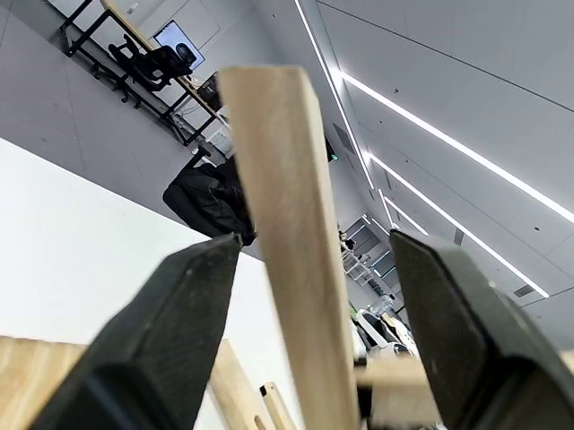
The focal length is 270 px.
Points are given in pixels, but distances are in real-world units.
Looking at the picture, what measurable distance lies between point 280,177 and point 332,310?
5.4 cm

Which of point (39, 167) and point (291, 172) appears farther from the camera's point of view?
point (39, 167)

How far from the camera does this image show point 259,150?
91 mm

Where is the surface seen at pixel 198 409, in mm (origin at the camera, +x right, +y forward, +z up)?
(-26, 70, -47)

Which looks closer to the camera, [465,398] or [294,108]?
[465,398]

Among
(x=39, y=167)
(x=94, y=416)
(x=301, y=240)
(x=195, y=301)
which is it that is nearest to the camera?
(x=94, y=416)

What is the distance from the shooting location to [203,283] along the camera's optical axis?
7.3 cm

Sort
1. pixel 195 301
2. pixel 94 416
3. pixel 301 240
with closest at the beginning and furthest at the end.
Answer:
pixel 94 416 → pixel 195 301 → pixel 301 240

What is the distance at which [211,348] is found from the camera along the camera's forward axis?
7.6cm

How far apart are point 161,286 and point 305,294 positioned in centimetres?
5.4

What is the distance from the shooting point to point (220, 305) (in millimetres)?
83

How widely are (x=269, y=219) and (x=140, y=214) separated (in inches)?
17.21

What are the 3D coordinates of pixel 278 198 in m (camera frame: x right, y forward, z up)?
(-0.007, 0.094, 0.011)

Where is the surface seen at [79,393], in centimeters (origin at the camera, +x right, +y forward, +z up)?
(-3.5, 4.3, -2.7)

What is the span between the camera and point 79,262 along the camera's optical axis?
30.3 centimetres

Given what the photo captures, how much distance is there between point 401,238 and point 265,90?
2.51 inches

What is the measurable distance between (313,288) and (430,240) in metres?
0.044

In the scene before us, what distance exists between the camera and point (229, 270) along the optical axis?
88mm

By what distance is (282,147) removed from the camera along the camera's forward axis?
90mm

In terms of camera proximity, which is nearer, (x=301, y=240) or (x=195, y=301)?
(x=195, y=301)

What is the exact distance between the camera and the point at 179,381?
0.062 m

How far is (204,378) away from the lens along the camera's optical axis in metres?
0.072
